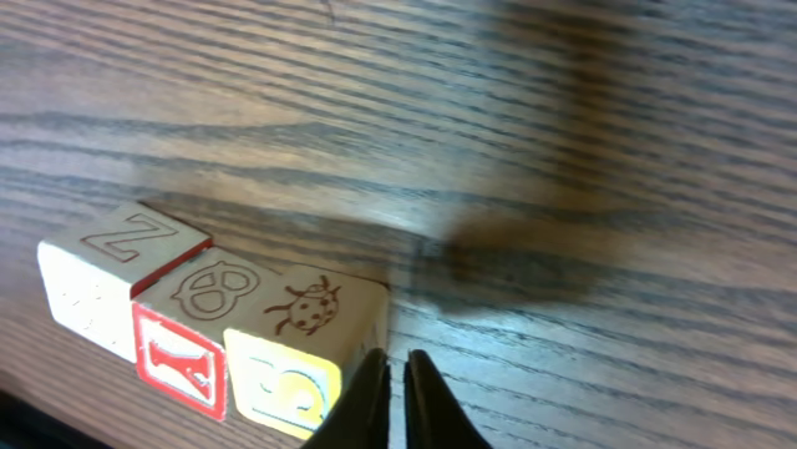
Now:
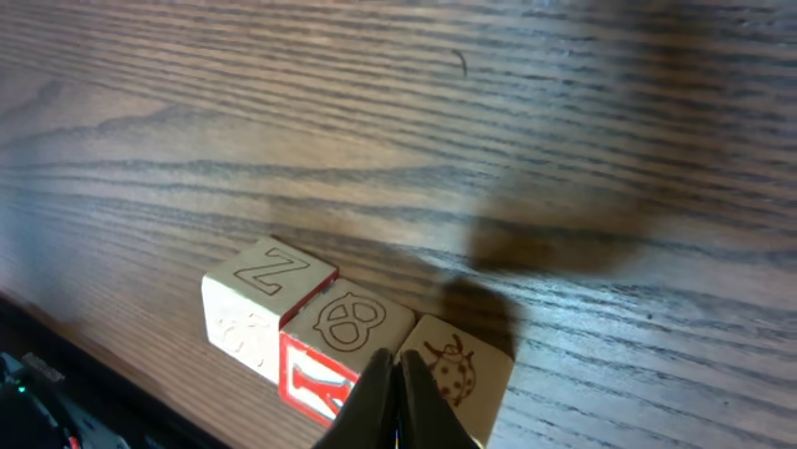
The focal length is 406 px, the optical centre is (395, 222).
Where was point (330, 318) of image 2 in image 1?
[194, 287]
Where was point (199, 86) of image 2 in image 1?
[40, 21]
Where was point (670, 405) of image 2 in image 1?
[529, 365]
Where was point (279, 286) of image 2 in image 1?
[136, 253]
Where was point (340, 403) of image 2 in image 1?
[201, 378]
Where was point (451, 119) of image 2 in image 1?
[319, 72]
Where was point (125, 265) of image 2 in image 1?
out of view
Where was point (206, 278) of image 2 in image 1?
[43, 244]
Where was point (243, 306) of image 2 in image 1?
[88, 274]
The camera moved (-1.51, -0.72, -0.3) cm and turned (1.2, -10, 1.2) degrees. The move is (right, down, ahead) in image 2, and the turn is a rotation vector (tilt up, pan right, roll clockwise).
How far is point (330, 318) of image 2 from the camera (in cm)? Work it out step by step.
Match in image 1: (194, 287)
Lens distortion: small
Without the rotation = (194, 287) rotated by (-1.2, 10, -1.2) degrees = (277, 294)
Shift in x = 277 − 330 = -53 px
Pixels from centre = 277 − 395 = -118 px
Depth = (focal length × move right − pixels from centre × move ahead) ÷ shift = (406 × (-1.51) − (-118) × (-0.3)) ÷ (-53) = (-613.06 − 35.4) ÷ (-53) = -648.46 ÷ (-53) = 12.2 cm
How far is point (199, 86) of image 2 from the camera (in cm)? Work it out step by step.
Match in image 1: (40, 21)
Lens distortion: small
Without the rotation = (40, 21) rotated by (-1.2, 10, -1.2) degrees = (149, 61)
Shift in x = 149 − 199 = -50 px
Pixels from centre = 149 − 395 = -246 px
Depth = (focal length × move right − pixels from centre × move ahead) ÷ shift = (406 × (-1.51) − (-246) × (-0.3)) ÷ (-50) = (-613.06 − 73.8) ÷ (-50) = -686.86 ÷ (-50) = 13.7 cm
